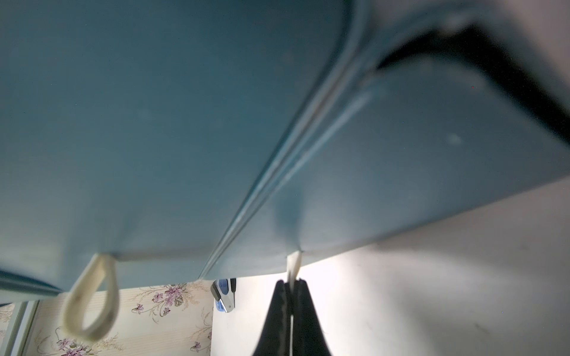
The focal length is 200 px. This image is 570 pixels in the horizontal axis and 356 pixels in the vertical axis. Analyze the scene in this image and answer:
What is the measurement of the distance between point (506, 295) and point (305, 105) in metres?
0.082

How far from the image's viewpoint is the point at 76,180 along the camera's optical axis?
4.1 cm

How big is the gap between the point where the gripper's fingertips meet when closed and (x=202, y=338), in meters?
0.628

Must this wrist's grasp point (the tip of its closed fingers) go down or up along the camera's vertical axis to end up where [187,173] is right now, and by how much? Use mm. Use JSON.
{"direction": "up", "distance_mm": 51}

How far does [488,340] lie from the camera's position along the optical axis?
6.3cm

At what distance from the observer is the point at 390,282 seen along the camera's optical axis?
0.095 metres

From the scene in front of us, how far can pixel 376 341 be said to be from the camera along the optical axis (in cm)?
9.8

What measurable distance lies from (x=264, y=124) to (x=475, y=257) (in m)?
0.083

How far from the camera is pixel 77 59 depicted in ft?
0.101

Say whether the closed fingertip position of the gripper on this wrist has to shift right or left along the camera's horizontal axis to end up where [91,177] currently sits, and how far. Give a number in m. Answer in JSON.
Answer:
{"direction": "left", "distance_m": 0.041}

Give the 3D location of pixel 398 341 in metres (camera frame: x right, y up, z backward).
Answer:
(0.050, -0.068, -0.089)

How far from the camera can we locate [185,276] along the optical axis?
124 millimetres

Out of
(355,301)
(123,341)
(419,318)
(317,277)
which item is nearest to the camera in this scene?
(419,318)

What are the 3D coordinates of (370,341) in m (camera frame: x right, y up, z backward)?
(0.043, -0.078, -0.101)

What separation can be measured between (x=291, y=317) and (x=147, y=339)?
0.653 m

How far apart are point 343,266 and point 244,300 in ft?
0.740

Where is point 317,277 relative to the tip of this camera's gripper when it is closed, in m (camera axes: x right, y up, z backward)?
(0.023, -0.017, -0.049)

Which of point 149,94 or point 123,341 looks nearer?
point 149,94

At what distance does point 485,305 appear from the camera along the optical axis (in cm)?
6.5

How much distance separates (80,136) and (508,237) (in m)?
0.112

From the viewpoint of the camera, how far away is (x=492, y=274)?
6.4 cm

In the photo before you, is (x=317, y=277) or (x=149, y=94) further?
(x=317, y=277)

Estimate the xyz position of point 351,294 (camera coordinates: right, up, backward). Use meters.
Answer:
(0.038, -0.063, -0.115)

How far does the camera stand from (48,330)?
0.442 m

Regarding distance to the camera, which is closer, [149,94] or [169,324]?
[149,94]

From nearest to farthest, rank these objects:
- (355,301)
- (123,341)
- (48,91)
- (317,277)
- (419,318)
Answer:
(48,91), (419,318), (355,301), (317,277), (123,341)
